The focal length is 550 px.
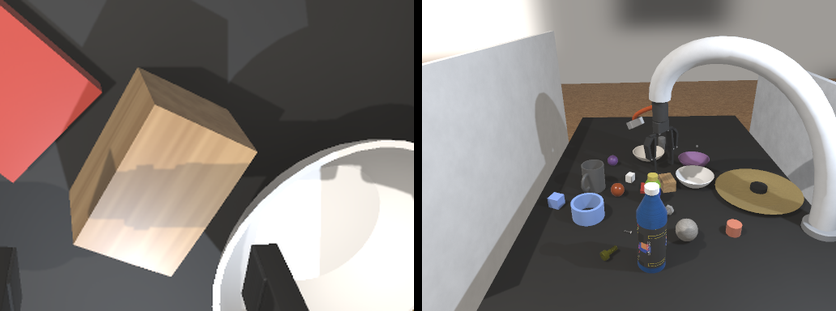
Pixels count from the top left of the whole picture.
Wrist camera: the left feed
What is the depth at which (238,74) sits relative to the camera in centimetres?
21.4

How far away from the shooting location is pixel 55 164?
21.2 centimetres

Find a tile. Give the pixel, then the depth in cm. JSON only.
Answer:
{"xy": [5, 91], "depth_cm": 18.2}

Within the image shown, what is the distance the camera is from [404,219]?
26.2cm

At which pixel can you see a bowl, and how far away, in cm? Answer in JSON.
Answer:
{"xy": [348, 240], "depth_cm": 27.0}

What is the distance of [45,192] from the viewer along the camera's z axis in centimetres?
21.6

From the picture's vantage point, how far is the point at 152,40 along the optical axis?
198 millimetres

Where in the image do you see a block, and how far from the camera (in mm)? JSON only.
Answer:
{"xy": [157, 175], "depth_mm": 184}
